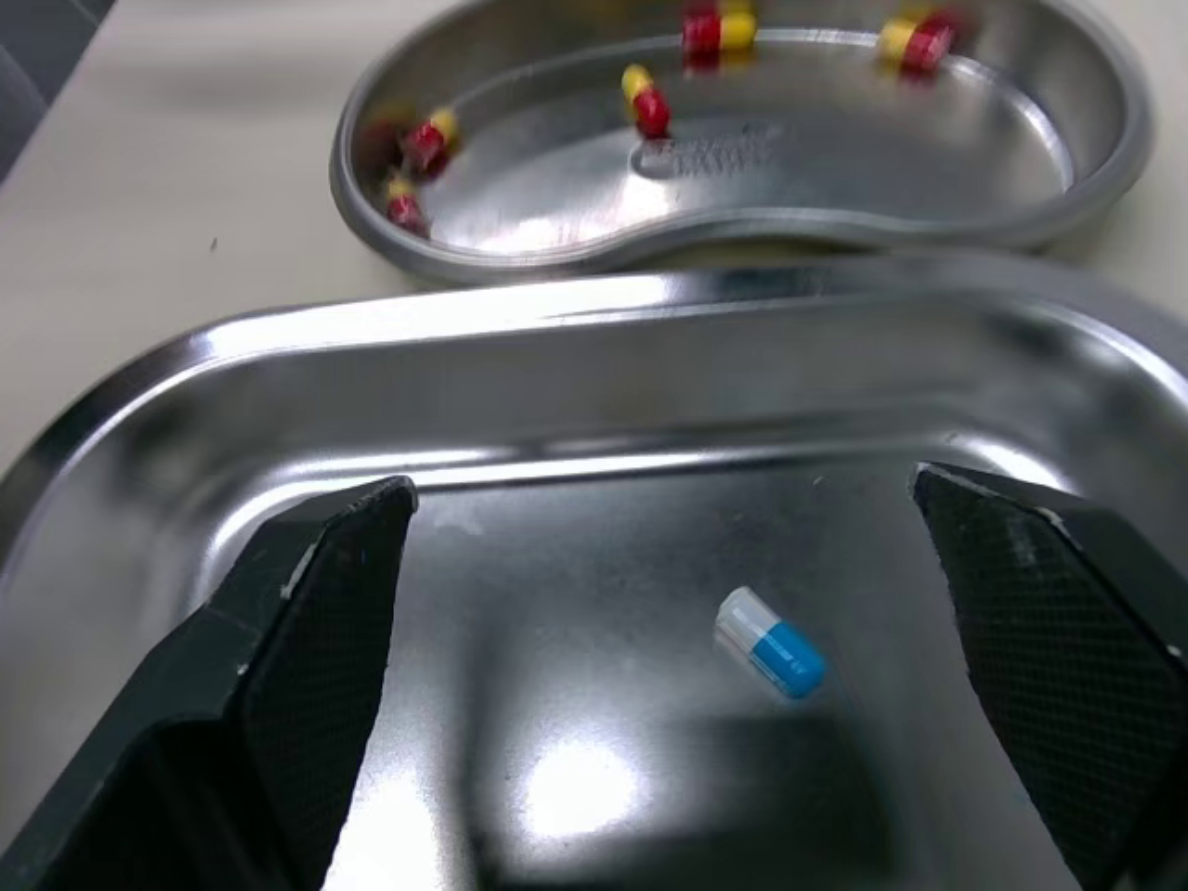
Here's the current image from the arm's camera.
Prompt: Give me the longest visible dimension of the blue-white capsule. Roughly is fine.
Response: 2 cm

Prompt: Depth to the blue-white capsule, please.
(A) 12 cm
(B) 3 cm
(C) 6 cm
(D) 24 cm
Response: (A) 12 cm

